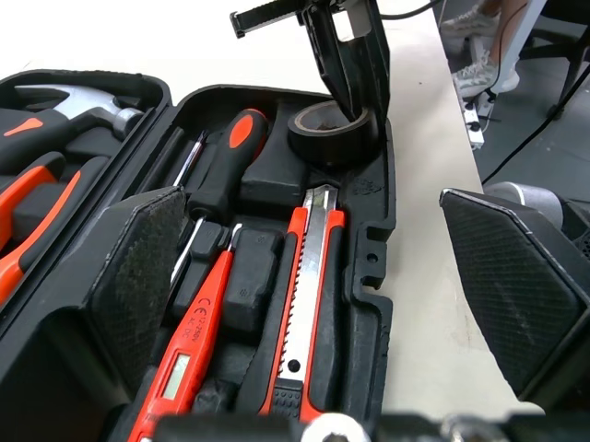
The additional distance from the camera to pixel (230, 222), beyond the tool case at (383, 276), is 4.6cm.
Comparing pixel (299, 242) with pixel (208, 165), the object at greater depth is pixel (208, 165).
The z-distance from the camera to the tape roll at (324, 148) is 21.3cm.
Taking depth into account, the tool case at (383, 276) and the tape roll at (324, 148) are 8.7cm apart.
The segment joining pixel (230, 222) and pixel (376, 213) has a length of 8.3cm.
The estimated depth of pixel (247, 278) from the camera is 17.4cm.
